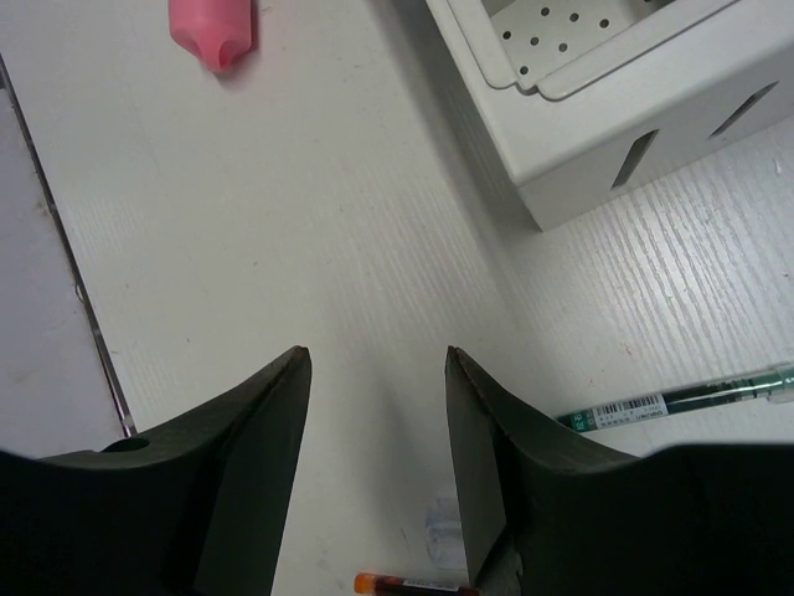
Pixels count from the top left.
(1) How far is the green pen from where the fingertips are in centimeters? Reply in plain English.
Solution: The distance from the fingertips to the green pen is 16.8cm.
